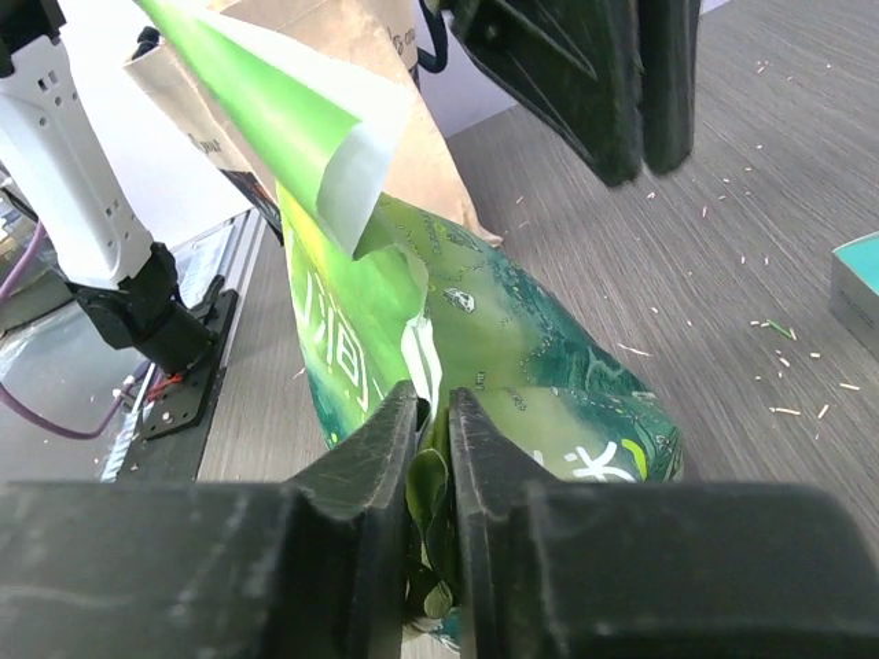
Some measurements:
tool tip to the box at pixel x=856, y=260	10 inches
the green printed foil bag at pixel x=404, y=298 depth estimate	6 inches
